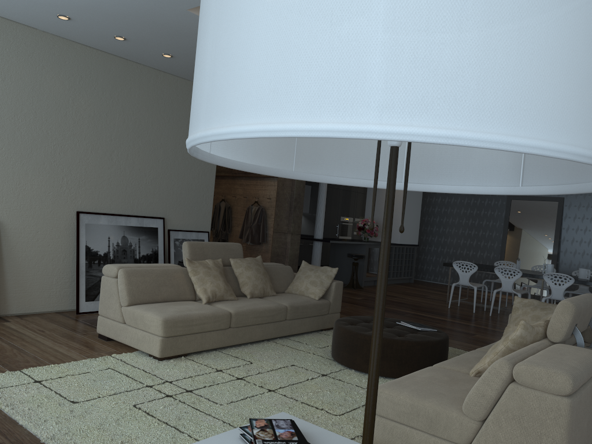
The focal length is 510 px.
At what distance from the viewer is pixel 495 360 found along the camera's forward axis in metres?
3.12

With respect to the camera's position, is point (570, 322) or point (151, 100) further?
point (151, 100)

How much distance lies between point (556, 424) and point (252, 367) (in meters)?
2.47

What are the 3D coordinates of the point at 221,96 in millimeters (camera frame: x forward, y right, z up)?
(662, -96, 162)

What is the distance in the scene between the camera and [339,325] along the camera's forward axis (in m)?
4.64

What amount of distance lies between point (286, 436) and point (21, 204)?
14.0 feet

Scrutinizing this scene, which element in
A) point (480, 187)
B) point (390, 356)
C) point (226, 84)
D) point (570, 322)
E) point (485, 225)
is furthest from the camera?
point (485, 225)

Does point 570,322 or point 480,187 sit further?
point 570,322

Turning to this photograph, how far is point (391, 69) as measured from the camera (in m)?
0.54

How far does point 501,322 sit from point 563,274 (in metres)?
1.14

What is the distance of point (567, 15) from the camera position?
55 centimetres

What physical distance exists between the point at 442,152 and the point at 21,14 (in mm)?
5136

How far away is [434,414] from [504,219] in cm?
1032

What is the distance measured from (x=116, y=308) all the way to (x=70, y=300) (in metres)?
1.58

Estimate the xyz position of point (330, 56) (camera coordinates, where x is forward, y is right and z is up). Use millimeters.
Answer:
(563, 38, 182)

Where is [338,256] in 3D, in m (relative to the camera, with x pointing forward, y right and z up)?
(11.11, 0.92, -0.75)

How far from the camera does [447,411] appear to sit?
2.60 meters

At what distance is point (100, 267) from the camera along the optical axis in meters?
5.94

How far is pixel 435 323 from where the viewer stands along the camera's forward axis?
7174 millimetres

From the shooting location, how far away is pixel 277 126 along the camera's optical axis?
59 centimetres

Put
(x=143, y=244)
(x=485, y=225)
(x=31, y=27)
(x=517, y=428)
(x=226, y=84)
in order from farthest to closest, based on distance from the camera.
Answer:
1. (x=485, y=225)
2. (x=143, y=244)
3. (x=31, y=27)
4. (x=517, y=428)
5. (x=226, y=84)

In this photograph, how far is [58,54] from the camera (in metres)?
5.52

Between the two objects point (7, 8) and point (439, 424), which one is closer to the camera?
point (439, 424)
